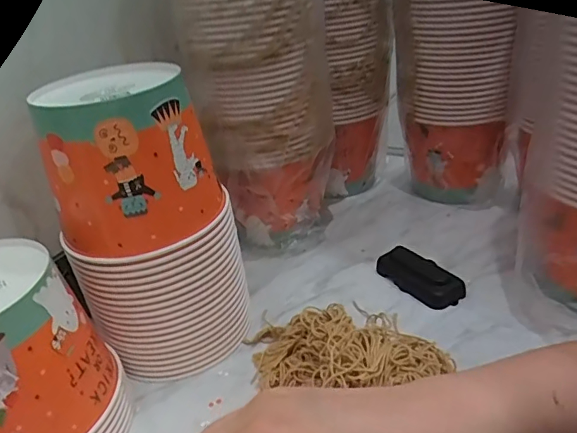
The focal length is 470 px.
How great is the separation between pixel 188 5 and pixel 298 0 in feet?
0.400

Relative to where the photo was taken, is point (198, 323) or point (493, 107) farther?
point (493, 107)

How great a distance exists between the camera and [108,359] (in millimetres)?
434

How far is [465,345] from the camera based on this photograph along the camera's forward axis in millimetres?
480

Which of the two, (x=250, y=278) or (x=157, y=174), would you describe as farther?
(x=250, y=278)

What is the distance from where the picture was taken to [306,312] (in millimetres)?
471

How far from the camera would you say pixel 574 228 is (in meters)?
0.423

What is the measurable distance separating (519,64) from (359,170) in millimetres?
328

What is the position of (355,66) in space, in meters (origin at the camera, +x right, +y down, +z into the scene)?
(0.097, -0.215, 0.681)

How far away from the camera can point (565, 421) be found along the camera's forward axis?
0.850ft

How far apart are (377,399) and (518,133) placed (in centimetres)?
52.6

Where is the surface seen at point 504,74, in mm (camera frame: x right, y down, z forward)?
(221, -146, 487)

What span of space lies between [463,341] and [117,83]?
0.425 metres

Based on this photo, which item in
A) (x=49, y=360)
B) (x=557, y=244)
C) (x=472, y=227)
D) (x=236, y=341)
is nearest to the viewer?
(x=49, y=360)

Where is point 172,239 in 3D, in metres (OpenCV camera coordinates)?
(-0.103, 0.020, 0.421)

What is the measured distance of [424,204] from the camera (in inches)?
28.91

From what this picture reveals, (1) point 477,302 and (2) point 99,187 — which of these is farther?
(1) point 477,302

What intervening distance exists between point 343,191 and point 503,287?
1.010 feet

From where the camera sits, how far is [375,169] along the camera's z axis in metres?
0.804

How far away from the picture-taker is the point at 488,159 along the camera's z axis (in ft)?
2.233

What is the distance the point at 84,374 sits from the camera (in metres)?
0.389

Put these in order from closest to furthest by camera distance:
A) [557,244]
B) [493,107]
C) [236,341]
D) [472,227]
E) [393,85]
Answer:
[557,244] → [236,341] → [493,107] → [472,227] → [393,85]

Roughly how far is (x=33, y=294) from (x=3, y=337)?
3.5 cm
